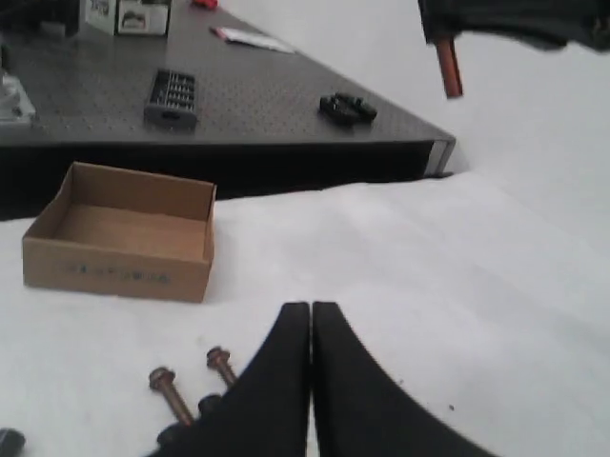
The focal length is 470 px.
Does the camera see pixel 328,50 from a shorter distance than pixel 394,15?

no

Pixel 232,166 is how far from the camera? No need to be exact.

66 cm

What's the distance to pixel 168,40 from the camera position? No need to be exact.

104 cm

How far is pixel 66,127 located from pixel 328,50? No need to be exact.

82 cm

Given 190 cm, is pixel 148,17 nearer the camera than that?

yes

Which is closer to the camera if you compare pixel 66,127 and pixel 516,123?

pixel 66,127

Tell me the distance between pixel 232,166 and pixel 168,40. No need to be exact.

53 cm

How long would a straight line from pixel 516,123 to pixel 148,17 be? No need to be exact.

77 cm

